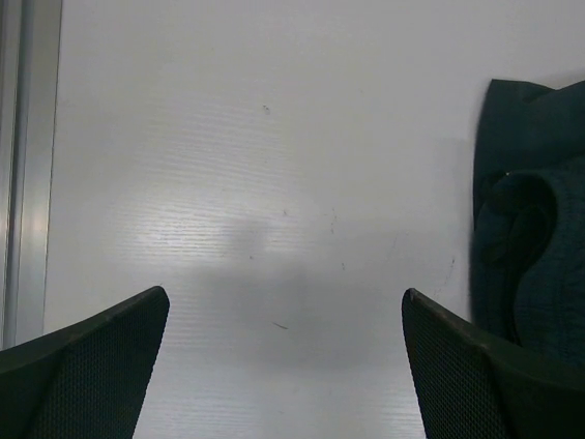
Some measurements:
the metal rail at (13,165) forward distance from tips along the approach axis ... 0.150 m
the metal rail at (13,165) lateral position vs fingertips ... 0.201 m left
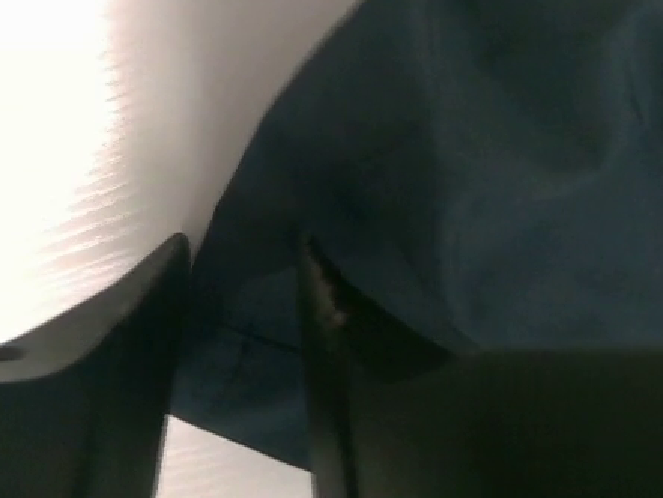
the shorts at (504,112) forward distance from tips along the approach axis ... 0.018 m
the shorts at (504,112) lateral position vs fingertips ... 0.063 m right
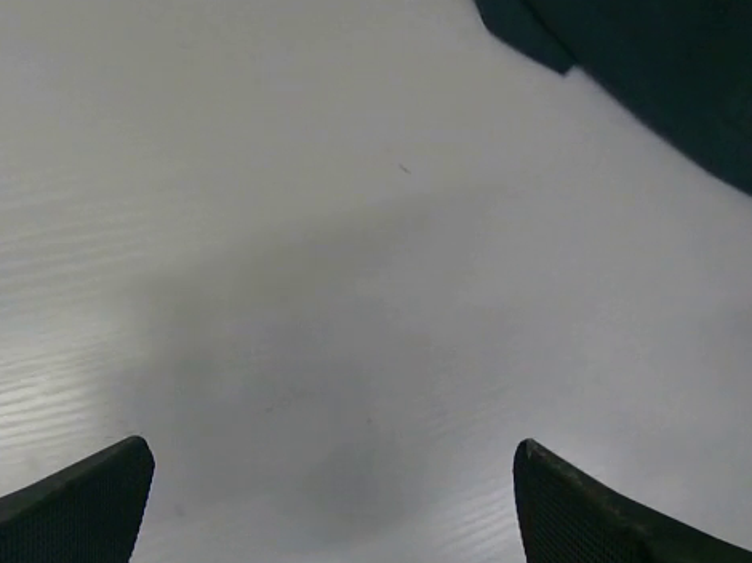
the shorts at (706,85) forward distance from tips along the approach axis ... 0.250 m
the shorts at (706,85) lateral position vs fingertips ... 0.194 m right
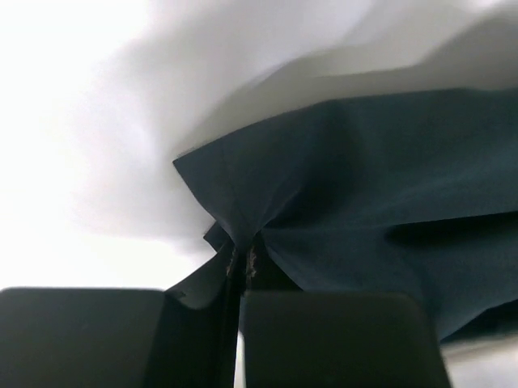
the shorts at (324,185) forward distance from tips along the approach axis ... 0.008 m
the shorts at (324,185) lateral position vs fingertips ... 0.035 m right
